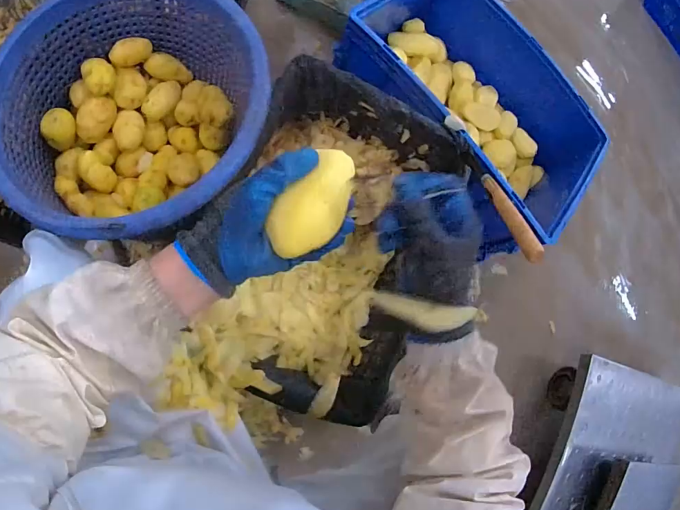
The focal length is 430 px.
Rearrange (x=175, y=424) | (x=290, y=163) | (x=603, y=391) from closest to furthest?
(x=290, y=163)
(x=175, y=424)
(x=603, y=391)

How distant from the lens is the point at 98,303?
27.9cm

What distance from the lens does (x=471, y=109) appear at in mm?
1020

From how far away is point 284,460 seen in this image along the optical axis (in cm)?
85.4

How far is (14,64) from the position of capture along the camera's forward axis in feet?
1.55

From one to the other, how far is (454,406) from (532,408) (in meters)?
1.01

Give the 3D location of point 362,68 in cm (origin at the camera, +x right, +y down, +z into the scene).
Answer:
(5.6, -38.0, 81.7)

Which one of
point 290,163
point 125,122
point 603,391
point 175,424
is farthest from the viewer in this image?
point 603,391

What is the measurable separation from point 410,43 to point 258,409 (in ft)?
3.13

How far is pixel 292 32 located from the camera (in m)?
0.99

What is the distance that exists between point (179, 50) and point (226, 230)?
1.876 ft

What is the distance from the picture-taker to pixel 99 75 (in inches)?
24.27

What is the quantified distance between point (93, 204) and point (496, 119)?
38.09 inches

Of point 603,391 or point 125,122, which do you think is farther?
point 603,391

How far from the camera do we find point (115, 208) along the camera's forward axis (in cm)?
66.0

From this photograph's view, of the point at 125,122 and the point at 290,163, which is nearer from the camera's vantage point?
the point at 290,163

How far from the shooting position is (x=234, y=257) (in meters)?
0.34

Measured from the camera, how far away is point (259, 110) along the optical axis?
1.838 feet

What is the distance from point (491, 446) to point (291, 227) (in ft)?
0.91

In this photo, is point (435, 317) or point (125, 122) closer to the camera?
point (435, 317)

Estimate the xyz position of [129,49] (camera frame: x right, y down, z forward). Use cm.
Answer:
(-37.8, -38.0, 64.8)

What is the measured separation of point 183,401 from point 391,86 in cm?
66.8

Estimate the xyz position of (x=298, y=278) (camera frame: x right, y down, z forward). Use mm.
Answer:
(-71, 40, 720)
